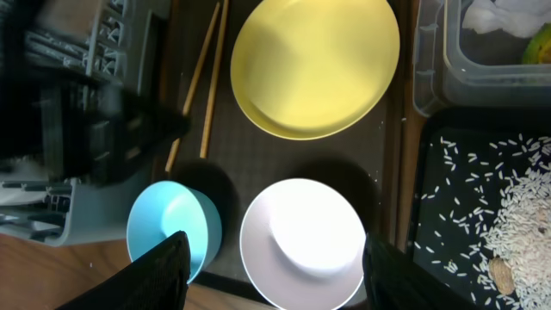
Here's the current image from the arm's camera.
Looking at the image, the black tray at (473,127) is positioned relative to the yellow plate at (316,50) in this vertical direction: down.
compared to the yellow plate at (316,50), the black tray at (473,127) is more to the right in this shot.
